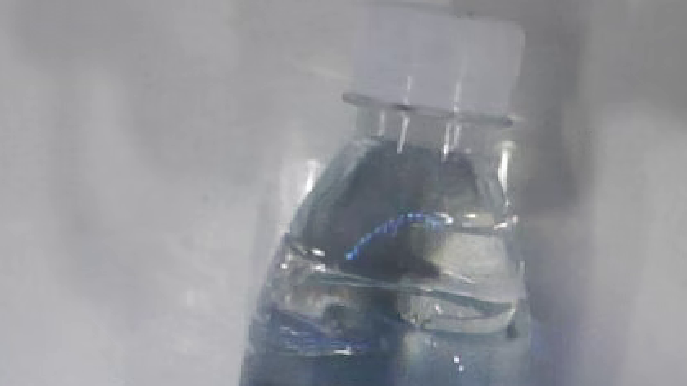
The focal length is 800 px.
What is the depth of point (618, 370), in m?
0.190
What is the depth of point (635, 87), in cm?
17.3
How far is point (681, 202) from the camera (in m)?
0.177
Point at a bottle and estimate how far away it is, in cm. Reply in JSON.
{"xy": [384, 376], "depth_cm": 14.6}
